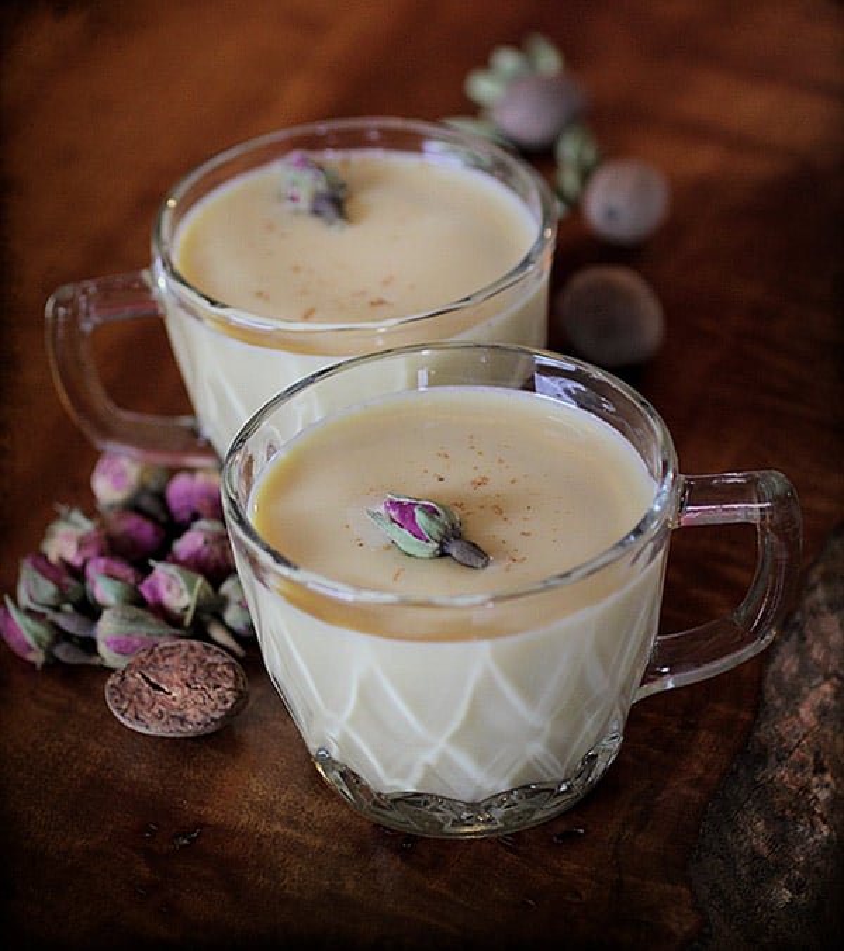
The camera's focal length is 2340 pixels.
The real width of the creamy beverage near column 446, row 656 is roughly 3 inches.
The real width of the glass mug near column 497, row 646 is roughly 4 inches.
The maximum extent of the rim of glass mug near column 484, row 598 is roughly 3 inches.
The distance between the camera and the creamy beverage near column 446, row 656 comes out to 16 inches.
